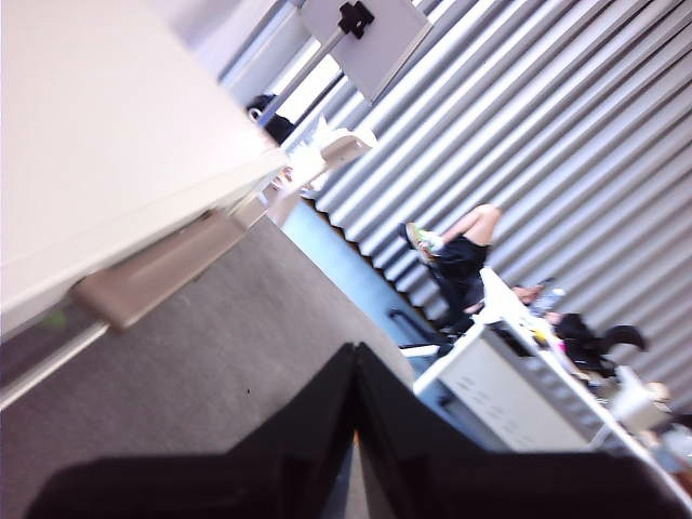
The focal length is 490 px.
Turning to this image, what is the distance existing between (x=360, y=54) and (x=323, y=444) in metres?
1.12

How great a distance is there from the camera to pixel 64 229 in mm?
184

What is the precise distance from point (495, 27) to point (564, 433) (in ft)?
6.87

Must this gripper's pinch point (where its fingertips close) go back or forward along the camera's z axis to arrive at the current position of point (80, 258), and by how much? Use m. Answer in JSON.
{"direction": "forward", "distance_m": 0.059}

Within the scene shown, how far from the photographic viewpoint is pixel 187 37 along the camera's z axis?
1069 mm

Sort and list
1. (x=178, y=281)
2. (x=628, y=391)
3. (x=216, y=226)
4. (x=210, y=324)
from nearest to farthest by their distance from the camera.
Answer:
(x=178, y=281), (x=216, y=226), (x=210, y=324), (x=628, y=391)

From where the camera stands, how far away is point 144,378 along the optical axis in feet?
1.41

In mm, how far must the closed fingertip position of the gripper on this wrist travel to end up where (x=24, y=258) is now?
121

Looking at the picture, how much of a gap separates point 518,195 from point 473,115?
21.13 inches

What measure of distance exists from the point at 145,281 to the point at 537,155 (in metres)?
2.87

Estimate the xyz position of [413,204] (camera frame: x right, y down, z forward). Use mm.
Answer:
(384, -357, 3167)

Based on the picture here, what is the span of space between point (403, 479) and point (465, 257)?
2474mm

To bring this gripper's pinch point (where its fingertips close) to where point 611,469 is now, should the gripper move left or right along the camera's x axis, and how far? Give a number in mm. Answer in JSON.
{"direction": "right", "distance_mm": 27}

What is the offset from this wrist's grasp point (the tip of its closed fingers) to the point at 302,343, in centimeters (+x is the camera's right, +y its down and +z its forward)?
(-7.1, 8.2, 53.4)

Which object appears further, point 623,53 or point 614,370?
point 623,53

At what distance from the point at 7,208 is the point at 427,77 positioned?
9.691 ft

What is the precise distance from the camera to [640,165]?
104.30 inches

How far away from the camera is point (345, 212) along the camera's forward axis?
3333mm

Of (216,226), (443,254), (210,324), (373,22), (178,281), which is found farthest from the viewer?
(443,254)

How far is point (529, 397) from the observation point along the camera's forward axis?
1921 millimetres

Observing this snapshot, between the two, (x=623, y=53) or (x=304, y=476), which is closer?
(x=304, y=476)

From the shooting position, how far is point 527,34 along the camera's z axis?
265.5cm

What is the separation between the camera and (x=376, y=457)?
0.09m

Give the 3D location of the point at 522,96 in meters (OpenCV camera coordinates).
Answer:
(0.937, -0.910, 2.743)

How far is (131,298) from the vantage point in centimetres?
21.1

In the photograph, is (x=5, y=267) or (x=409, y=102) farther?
(x=409, y=102)

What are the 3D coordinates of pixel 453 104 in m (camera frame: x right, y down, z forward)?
(0.583, -0.915, 2.887)
